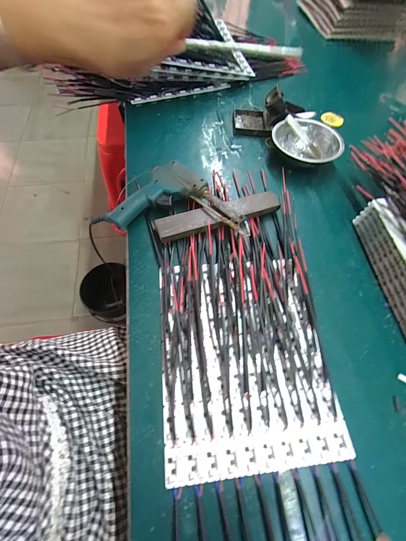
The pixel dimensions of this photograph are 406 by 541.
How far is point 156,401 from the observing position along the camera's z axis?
0.27 metres

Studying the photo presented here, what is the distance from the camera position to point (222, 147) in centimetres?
48.2

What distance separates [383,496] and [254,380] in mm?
161

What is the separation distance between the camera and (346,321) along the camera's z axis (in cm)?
33.7

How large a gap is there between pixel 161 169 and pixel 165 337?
26.6cm

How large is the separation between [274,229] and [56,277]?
1.01 meters

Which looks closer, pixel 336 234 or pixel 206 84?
pixel 336 234

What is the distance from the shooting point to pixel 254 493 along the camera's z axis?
0.24m

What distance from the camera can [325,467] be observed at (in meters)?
0.26

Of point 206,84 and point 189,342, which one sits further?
point 206,84

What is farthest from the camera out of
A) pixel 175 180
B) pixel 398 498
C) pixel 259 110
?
pixel 259 110

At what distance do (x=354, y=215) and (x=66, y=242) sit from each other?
1.14 metres

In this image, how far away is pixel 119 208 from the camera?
14.23 inches

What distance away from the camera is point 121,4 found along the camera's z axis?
217mm

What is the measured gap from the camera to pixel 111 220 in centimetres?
36.3

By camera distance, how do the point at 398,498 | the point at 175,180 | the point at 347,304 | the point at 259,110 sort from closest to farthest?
the point at 398,498 < the point at 347,304 < the point at 175,180 < the point at 259,110

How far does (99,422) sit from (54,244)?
1.03m

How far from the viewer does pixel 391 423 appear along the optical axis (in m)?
0.28

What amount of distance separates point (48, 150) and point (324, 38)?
1337 millimetres

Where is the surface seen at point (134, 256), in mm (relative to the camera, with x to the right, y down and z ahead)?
(-99, -21, 359)

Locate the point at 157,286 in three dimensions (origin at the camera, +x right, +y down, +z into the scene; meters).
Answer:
(-0.062, 0.022, 0.340)

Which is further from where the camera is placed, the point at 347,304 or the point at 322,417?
the point at 347,304

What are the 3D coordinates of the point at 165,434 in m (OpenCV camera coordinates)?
(-0.040, 0.172, 0.260)
